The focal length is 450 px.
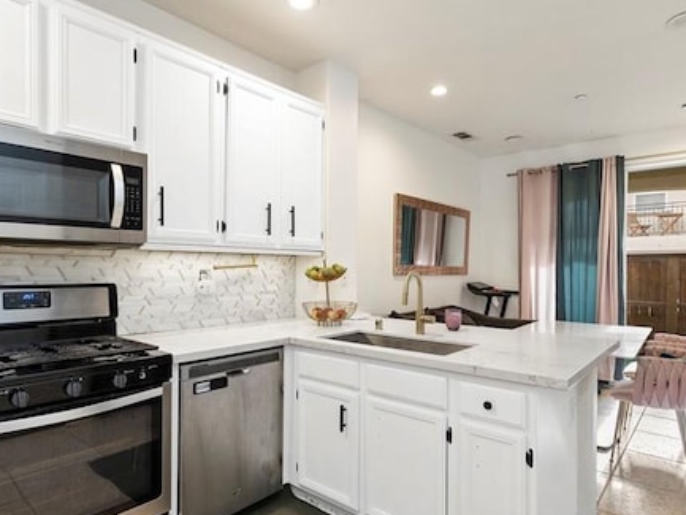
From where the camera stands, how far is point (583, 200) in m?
5.27

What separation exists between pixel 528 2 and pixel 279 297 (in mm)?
2378

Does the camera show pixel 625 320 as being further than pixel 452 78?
Yes

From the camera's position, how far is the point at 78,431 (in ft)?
5.28

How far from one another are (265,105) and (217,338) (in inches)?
57.4

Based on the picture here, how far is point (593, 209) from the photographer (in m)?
5.19

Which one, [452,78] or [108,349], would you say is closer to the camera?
[108,349]

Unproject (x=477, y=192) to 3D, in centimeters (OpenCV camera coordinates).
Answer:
(179, -86, 610)

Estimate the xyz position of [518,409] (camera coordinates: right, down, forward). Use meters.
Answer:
(0.64, 0.56, 1.67)

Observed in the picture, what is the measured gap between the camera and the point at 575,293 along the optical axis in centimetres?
527

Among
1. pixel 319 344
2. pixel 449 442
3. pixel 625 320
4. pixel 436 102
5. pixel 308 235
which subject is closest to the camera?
pixel 449 442

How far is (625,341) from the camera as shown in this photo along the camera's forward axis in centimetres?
292

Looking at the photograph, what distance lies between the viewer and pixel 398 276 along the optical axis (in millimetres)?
4450

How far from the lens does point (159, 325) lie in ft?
8.34

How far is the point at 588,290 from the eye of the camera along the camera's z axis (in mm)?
5192

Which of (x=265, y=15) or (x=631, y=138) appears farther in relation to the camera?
(x=631, y=138)

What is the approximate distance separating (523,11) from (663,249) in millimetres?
5410

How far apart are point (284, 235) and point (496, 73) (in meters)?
2.08

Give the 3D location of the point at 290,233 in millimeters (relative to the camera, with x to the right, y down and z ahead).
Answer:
(-348, -154, 2969)

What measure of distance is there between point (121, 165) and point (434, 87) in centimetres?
266

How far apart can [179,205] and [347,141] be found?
4.88ft

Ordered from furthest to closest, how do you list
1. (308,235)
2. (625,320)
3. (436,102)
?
1. (625,320)
2. (436,102)
3. (308,235)

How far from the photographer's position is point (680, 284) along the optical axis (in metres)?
6.28
